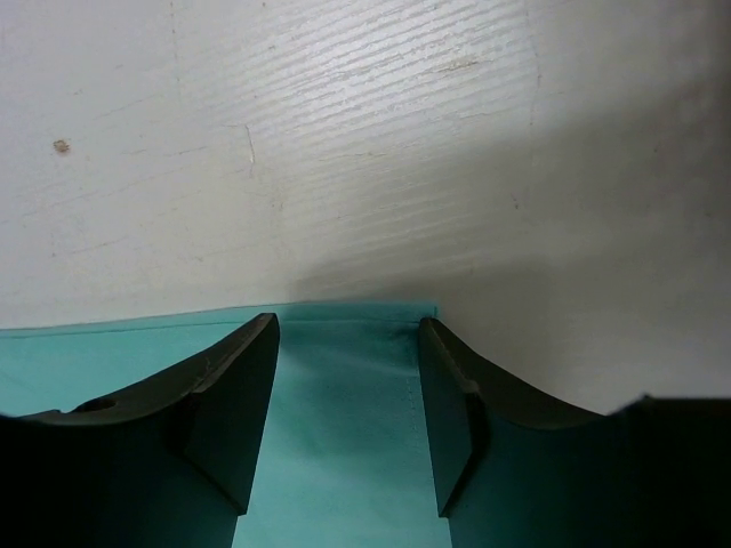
How far is the point at x=446, y=271 from me, looking through this camera?
Options: 14.7 centimeters | 6.8 centimeters | 1.5 centimeters | 3.2 centimeters
Answer: 14.7 centimeters
Distance of the point at x=321, y=262 from the lens?
Options: 15.6 centimeters | 28.3 centimeters
Answer: 15.6 centimeters
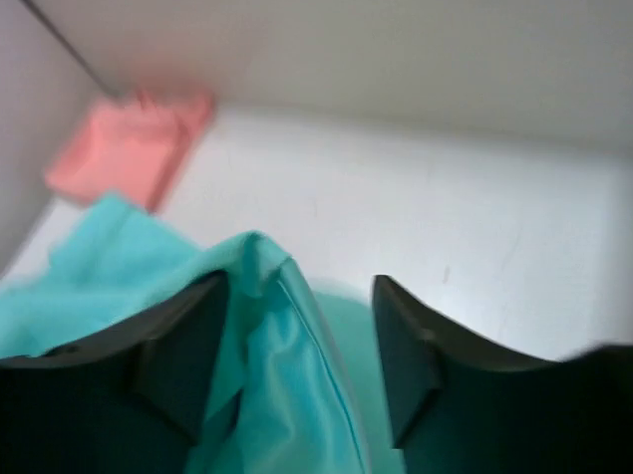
How far is the point at x=381, y=245 from me, looking through this camera?
Options: 17.6 centimeters | 53.4 centimeters | 30.7 centimeters | 10.1 centimeters
Answer: 53.4 centimeters
Distance of the point at x=207, y=12 from the lens?
Options: 89.5 centimeters | 54.1 centimeters
Answer: 54.1 centimeters
